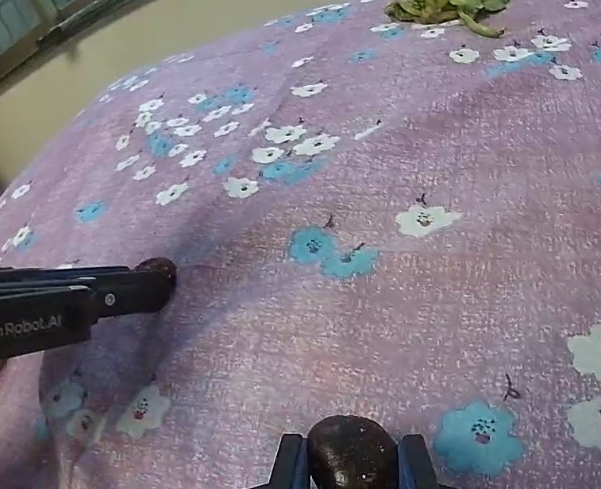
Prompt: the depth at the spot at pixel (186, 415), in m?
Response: 0.17m

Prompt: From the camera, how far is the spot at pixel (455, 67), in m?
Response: 0.30m

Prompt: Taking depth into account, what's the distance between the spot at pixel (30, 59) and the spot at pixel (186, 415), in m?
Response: 1.69m

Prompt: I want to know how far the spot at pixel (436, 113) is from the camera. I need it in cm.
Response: 26cm

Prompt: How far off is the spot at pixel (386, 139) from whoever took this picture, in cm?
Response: 25cm

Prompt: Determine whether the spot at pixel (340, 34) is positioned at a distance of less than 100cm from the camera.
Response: yes

